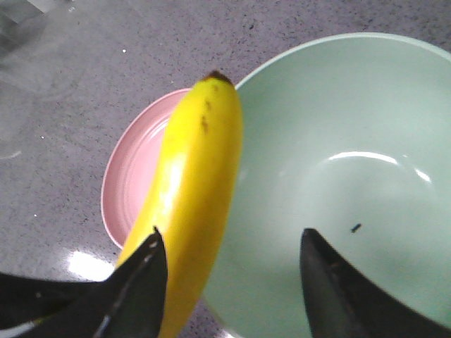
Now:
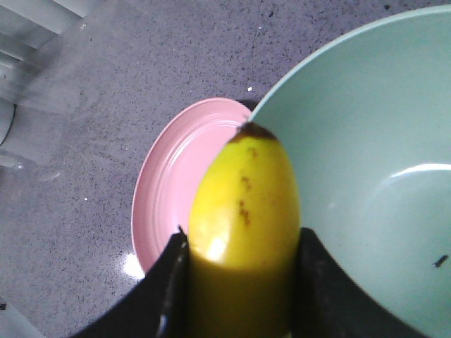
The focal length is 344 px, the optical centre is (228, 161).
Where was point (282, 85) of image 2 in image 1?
[254, 77]
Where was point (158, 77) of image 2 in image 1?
[143, 66]
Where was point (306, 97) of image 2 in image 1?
[270, 90]
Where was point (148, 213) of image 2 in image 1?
[118, 183]
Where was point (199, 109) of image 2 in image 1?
[179, 97]
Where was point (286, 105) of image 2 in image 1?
[254, 94]
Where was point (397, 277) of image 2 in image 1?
hidden
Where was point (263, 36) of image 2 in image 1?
[242, 45]
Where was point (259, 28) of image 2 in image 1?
[240, 37]
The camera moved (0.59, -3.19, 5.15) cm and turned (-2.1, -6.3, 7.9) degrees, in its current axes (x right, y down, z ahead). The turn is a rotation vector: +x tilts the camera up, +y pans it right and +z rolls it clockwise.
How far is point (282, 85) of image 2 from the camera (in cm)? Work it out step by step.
Same point in image 1: (254, 77)
Lens distortion: small
With the camera's turn undone = (254, 77) rotated by (2.1, 6.3, -7.9) degrees = (280, 57)
Parallax in y = 57 − 85 = -28 px
Pixels from centre = 57 − 161 = -104 px
Depth = (focal length × move down − pixels from centre × move ahead) ÷ parallax = (344 × (-3.19) − (-104) × 5.15) ÷ (-28) = (-1097.36 − (-535.6)) ÷ (-28) = -561.76 ÷ (-28) = 20.1 cm
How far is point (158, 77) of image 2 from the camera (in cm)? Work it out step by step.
Same point in image 1: (143, 66)
Lens distortion: small
With the camera's turn undone = (143, 66) rotated by (2.1, 6.3, -7.9) degrees = (169, 65)
Parallax in y = 65 − 77 = -12 px
Pixels from centre = 65 − 161 = -96 px
Depth = (focal length × move down − pixels from centre × move ahead) ÷ parallax = (344 × (-3.19) − (-96) × 5.15) ÷ (-12) = (-1097.36 − (-494.4)) ÷ (-12) = -602.96 ÷ (-12) = 50.2 cm
